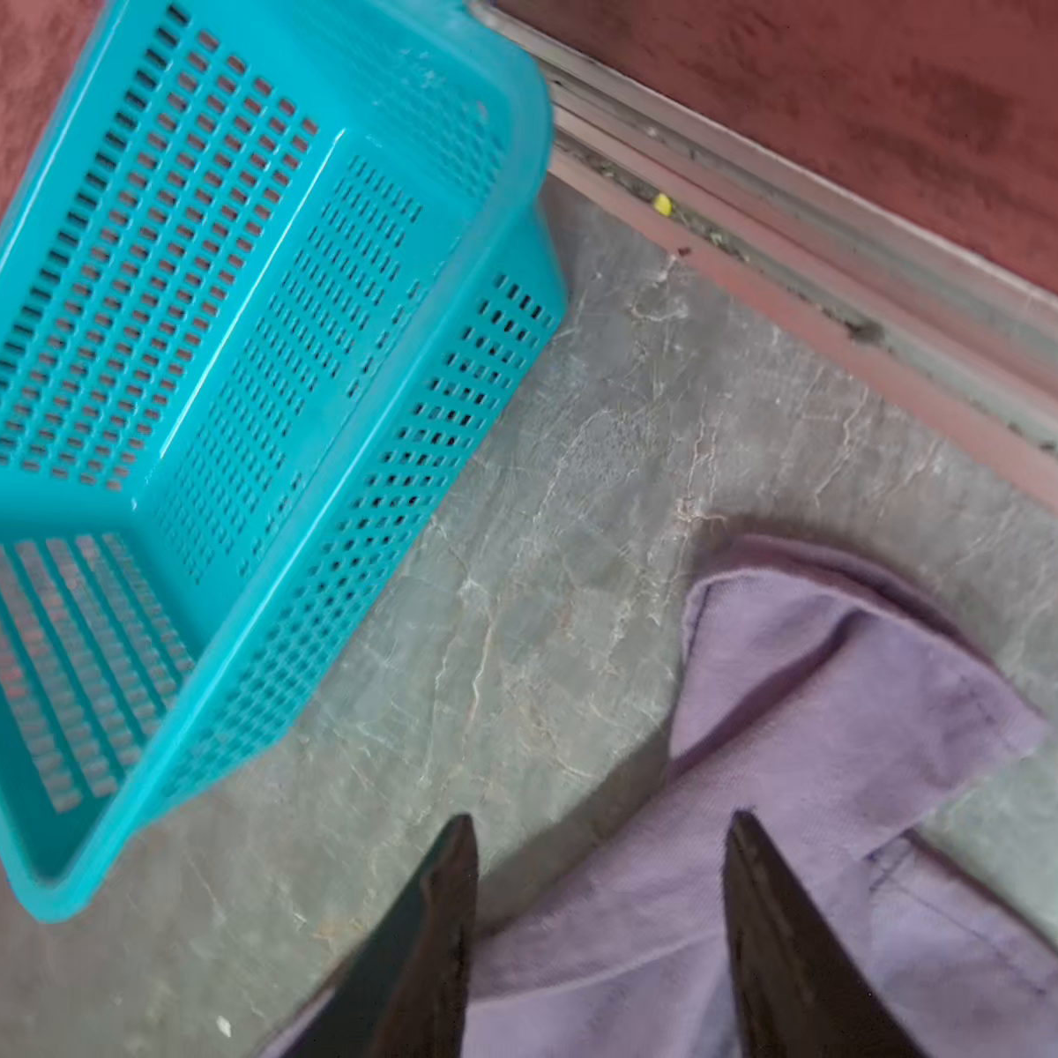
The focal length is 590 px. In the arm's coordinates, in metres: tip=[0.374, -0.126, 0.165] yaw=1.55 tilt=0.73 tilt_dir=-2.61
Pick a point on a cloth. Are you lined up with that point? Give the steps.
Cloth: pixel (841, 714)
Spot straight below the gripper: (762, 715)
Error right in the image: about 0.029 m
Error up in the image: about 0.003 m
Image right, in the arm's axes = (cos(yaw), sin(yaw)) = (cos(1.55), sin(1.55)) = (0.021, 1.000)
Image up, in the arm's axes = (-sin(yaw), cos(yaw)) = (-1.000, 0.021)
Move = error right * image right + error up * image up = 0.029 * (0.021, 1.000) + 0.003 * (-1.000, 0.021) = (-0.002, 0.029) m
Goal = tip + move = (0.374, -0.126) + (-0.002, 0.029) = (0.372, -0.097) m
Length of the move = sqrt((-0.002)^2 + 0.029^2) = 0.029 m
Lined up (within 0.02 m)? 0.029 >= 0.02, so no
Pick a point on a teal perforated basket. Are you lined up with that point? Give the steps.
Teal perforated basket: pixel (264, 310)
Spot straight below the gripper: (762, 715)
Error right in the image: about -0.289 m
Error up in the image: about 0.206 m
Image right, in the arm's axes = (cos(yaw), sin(yaw)) = (cos(1.55), sin(1.55)) = (0.021, 1.000)
Image up, in the arm's axes = (-sin(yaw), cos(yaw)) = (-1.000, 0.021)
Move = error right * image right + error up * image up = -0.289 * (0.021, 1.000) + 0.206 * (-1.000, 0.021) = (-0.212, -0.285) m
Goal = tip + move = (0.374, -0.126) + (-0.212, -0.285) = (0.162, -0.411) m
Length of the move = sqrt((-0.212)^2 + (-0.285)^2) = 0.355 m
Lined up (within 0.02 m)? 0.355 >= 0.02, so no
